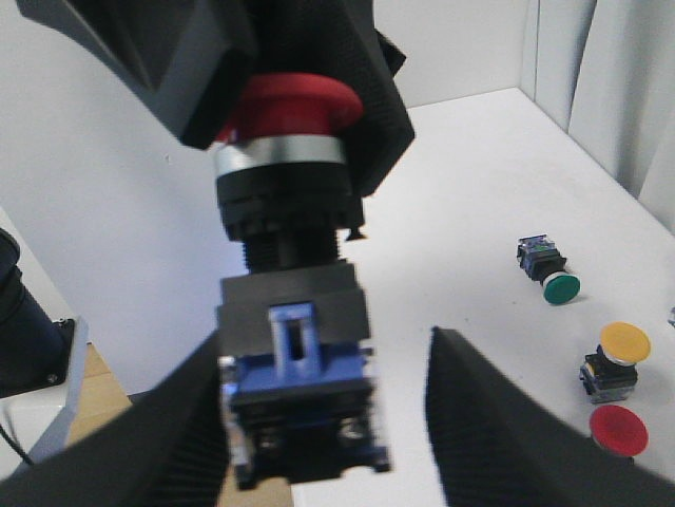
Which would the camera see as farther away: the surface at (550, 363) or the surface at (123, 342)?
surface at (123, 342)
Which would the camera see as farther away: the surface at (133, 357) or the surface at (240, 53)?
surface at (133, 357)
Which would the camera see as farther away: the surface at (394, 157) or the surface at (542, 88)?
surface at (542, 88)
Distance of the surface at (348, 202) from the lens, in inches? Number only.
4.0
The surface at (123, 342) to the surface at (542, 88), how far, in inches? Number only.
37.1
